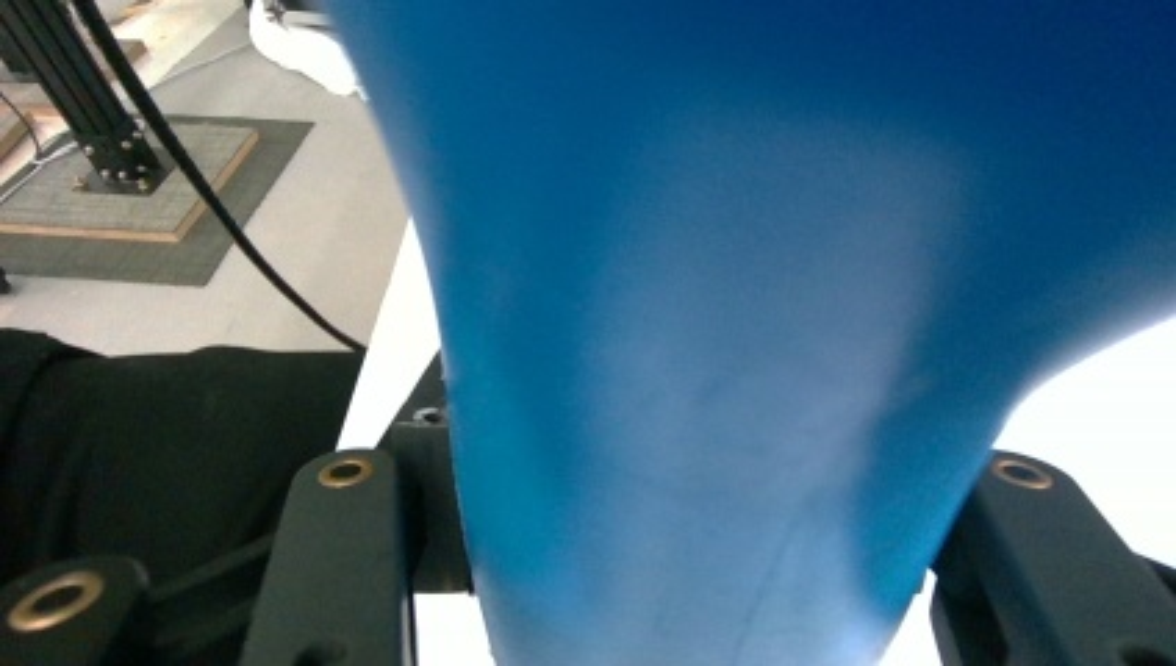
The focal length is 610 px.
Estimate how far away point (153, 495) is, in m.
0.318
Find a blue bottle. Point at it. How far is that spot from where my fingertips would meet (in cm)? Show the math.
Where the fingertips would meet: at (634, 367), depth ≈ 11.2 cm
Blue bottle: at (722, 278), depth ≈ 4.5 cm
Forward = object depth - fingertip depth = 4.5 - 11.2 = -6.7 cm
Right of the fingertips ≈ 0.1 cm
Down from the fingertips ≈ -1.1 cm
Straight-line distance = √(forward² + right² + down²) = √((-6.7)² + 0.1² + (-1.1)²) = 6.8 cm
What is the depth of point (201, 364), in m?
0.374
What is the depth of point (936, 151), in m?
0.038
